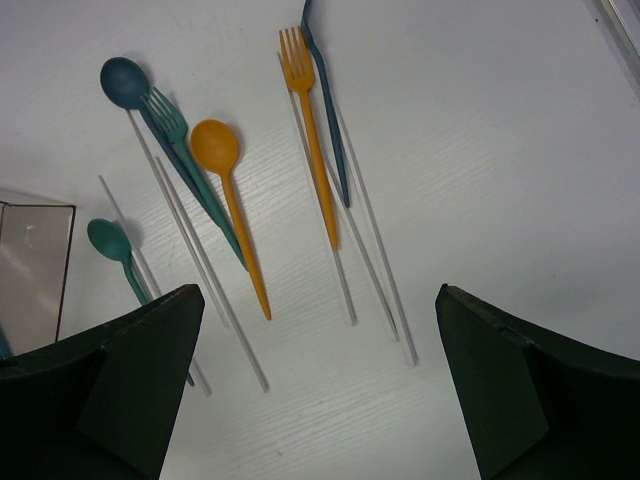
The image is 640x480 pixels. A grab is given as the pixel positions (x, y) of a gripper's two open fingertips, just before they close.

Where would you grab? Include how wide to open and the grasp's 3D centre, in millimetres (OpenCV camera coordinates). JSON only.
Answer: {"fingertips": [[98, 269], [142, 218]], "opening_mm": 69, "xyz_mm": [-183, 6, 366]}

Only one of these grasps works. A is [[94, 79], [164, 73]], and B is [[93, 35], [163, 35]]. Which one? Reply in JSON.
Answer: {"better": "A", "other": "misses"}

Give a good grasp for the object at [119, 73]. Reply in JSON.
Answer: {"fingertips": [[116, 118], [140, 51]]}

